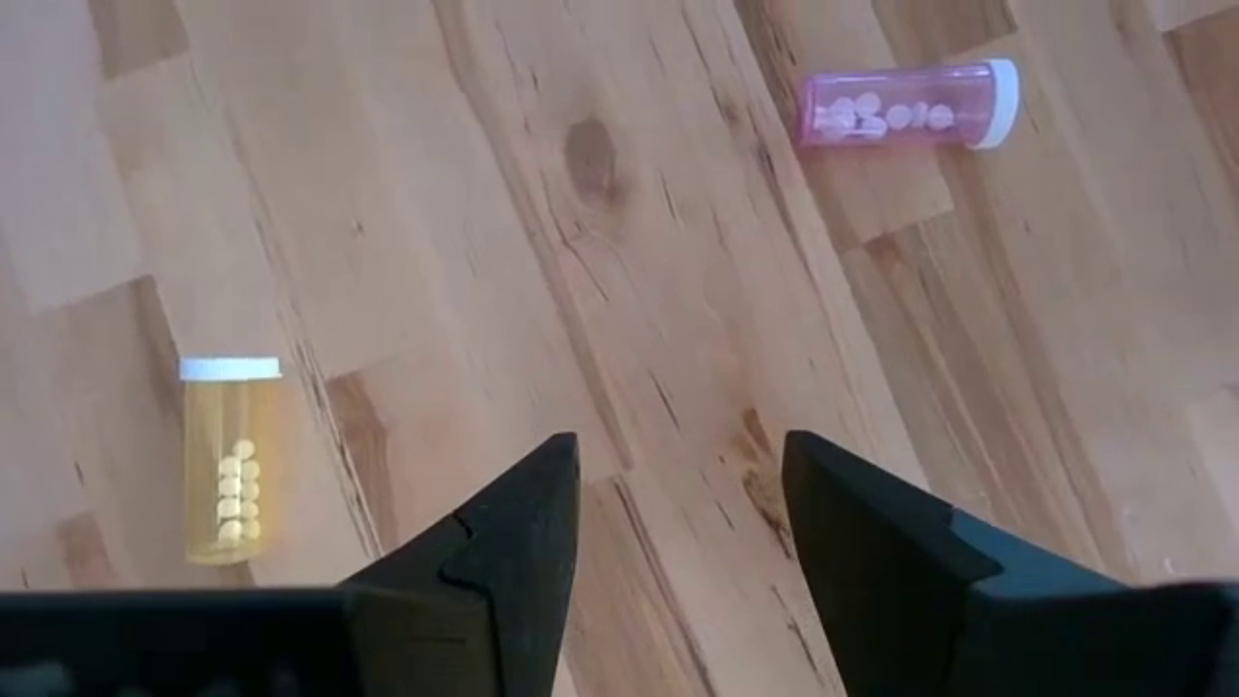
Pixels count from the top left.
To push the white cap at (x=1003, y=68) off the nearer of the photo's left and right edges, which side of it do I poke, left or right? left
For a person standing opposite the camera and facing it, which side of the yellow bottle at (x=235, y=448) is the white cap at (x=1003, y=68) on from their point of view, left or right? left
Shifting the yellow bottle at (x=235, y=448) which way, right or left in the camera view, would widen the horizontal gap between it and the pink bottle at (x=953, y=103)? left
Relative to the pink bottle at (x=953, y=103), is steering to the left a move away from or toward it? away from
